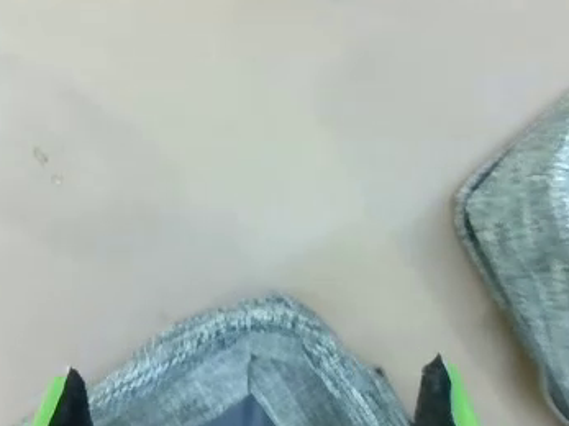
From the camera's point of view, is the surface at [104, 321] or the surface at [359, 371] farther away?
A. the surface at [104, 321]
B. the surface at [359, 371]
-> A. the surface at [104, 321]
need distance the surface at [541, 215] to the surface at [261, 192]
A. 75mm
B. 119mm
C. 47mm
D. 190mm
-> B. 119mm
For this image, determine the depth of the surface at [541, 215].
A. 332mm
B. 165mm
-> B. 165mm
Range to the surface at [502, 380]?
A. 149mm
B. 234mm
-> B. 234mm
